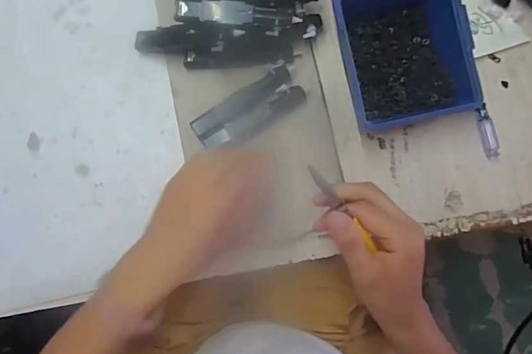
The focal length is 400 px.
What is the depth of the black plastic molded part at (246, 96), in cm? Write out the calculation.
Endpoints: (194, 133), (290, 69)
Actual size ~ 12.7 cm
Size in pixels = sqrt((290 - 194)**2 + (133 - 69)**2) = 115 px
Distance = focal length * actual size / size in pixels = 400 * 12.7 / 115 = 44.2 cm
